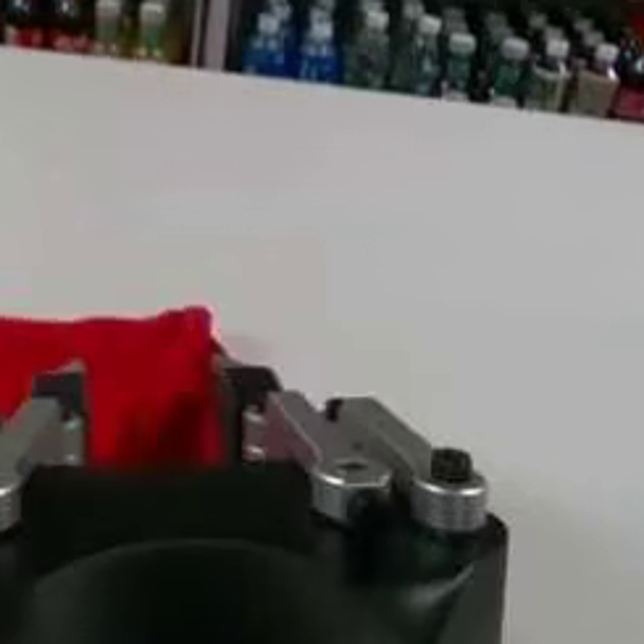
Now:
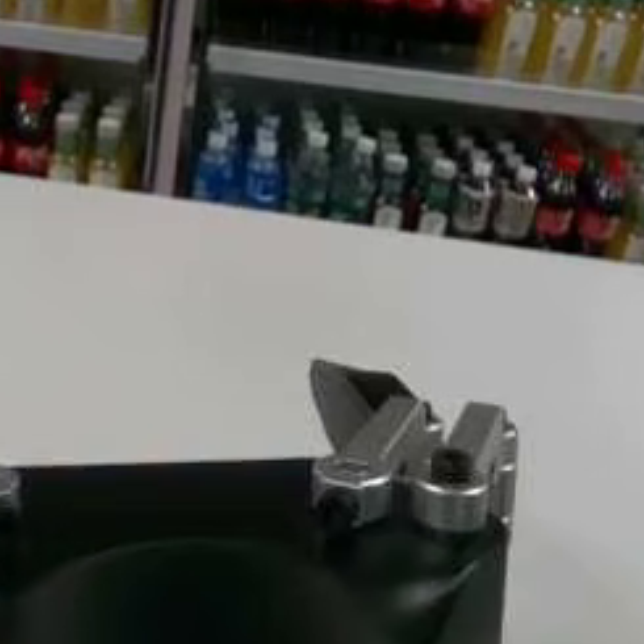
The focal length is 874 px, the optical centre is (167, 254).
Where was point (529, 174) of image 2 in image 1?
[610, 53]
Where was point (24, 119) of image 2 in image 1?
[63, 6]
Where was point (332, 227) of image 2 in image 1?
[403, 101]
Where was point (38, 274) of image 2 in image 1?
[64, 159]
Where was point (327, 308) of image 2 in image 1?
[394, 193]
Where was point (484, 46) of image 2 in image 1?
out of view
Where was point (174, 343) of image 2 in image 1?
[218, 233]
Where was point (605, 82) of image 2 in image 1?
out of view
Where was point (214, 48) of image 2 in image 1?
out of view
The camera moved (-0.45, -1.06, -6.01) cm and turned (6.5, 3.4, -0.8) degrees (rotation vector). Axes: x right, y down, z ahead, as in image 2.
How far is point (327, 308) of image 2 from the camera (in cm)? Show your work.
Match in image 1: (394, 193)
Lens distortion: small
With the camera's turn undone = (394, 193) rotated by (-6.5, -3.4, 0.8) degrees = (339, 295)
Shift in y = 295 - 308 = -13 px
Pixels from centre = 295 - 254 = 41 px
Depth = (focal length * move down - pixels from centre * move ahead) / shift = (874 * (-1.06) - 41 * (-6.01)) / (-13) = (-926.44 - (-246.41)) / (-13) = -680.03 / (-13) = 52.3 cm
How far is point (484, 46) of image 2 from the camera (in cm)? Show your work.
Match in image 1: out of view, so can't triangulate
Depth by eye ~ 140.2 cm
